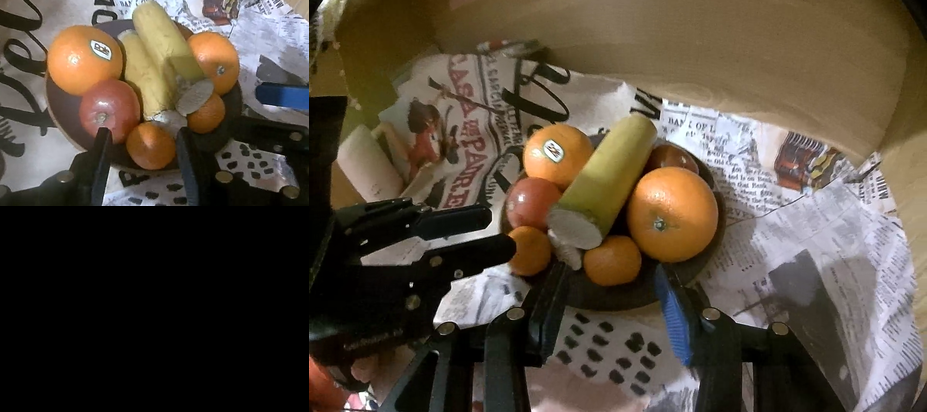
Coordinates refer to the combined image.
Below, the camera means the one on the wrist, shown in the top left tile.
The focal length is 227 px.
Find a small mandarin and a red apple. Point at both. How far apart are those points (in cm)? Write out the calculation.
Small mandarin: at (151, 146), depth: about 14.3 cm
Red apple: at (108, 113), depth: about 15.4 cm
Difference across the image: about 3.5 cm
Depth difference = 15.4 - 14.3 = 1.1 cm
Straight-line distance = sqrt(difference across the image^2 + depth difference^2) = sqrt(3.5^2 + 1.1^2) = 3.7 cm
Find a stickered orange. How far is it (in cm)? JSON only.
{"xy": [85, 59], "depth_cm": 17.0}
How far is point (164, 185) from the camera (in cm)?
16.6
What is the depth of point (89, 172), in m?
0.08
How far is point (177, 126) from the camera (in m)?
0.17
